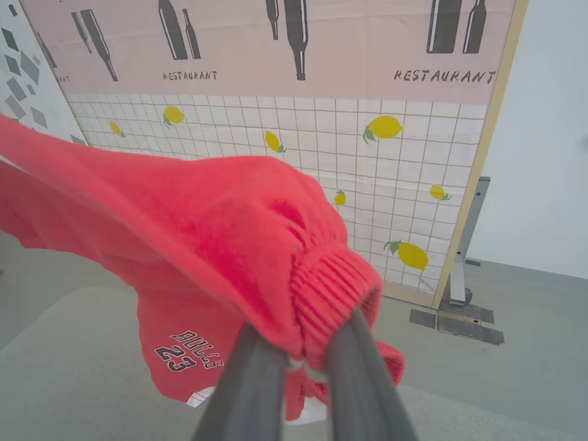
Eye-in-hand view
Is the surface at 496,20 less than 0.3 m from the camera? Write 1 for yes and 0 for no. 0
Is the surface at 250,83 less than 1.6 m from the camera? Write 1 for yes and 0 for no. 1
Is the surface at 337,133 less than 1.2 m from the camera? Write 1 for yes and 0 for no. 1
